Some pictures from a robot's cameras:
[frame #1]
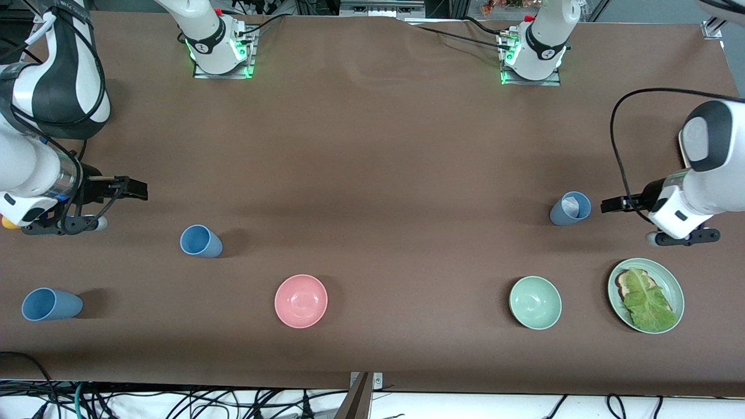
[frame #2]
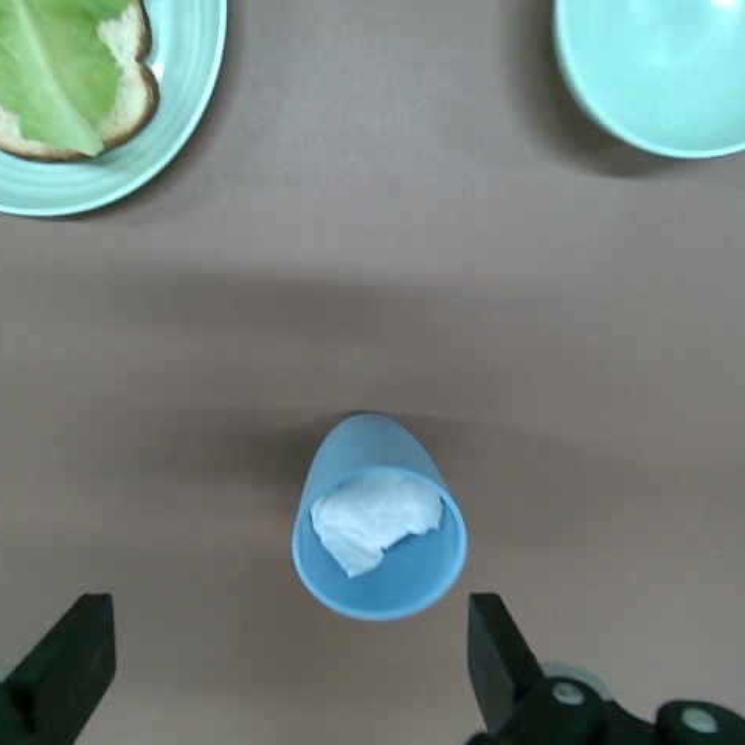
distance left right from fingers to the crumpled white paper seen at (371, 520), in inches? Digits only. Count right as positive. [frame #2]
1.3
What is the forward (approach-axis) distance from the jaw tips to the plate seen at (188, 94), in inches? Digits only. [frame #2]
6.0
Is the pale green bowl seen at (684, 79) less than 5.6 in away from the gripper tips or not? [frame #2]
Nope.
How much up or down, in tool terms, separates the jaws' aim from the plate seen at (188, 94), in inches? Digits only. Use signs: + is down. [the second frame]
-7.6
